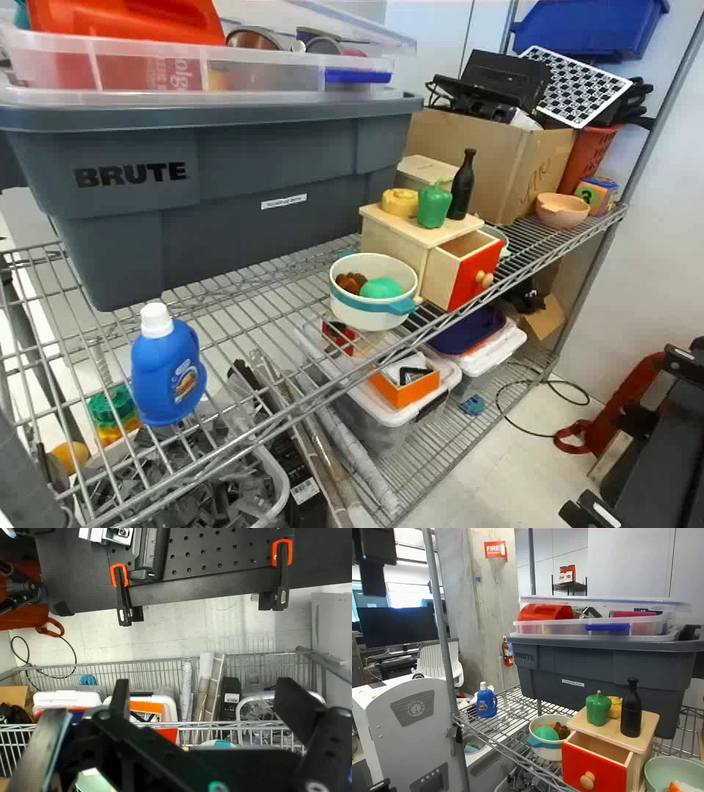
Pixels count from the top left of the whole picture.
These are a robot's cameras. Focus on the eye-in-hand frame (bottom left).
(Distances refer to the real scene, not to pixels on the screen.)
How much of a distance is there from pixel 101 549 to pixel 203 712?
33.95 inches

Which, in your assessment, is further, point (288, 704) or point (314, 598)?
point (314, 598)

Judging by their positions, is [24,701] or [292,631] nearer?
[24,701]

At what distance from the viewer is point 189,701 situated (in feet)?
3.839

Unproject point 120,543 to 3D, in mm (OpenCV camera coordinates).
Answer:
(-92, -192, 435)

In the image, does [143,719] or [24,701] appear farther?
[24,701]

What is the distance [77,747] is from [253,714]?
3.391ft

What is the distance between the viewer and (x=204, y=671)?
1.140 m

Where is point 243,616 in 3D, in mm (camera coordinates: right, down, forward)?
(297, -194, 1217)

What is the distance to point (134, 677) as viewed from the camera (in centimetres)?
125.6

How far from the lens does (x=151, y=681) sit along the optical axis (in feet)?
4.099

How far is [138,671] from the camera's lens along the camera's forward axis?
1244 millimetres

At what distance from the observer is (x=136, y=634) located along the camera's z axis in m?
1.282

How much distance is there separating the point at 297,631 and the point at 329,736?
4.008 ft

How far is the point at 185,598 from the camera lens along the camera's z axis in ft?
1.582

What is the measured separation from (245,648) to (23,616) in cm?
98.8

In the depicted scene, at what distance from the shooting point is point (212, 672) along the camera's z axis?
3.683ft
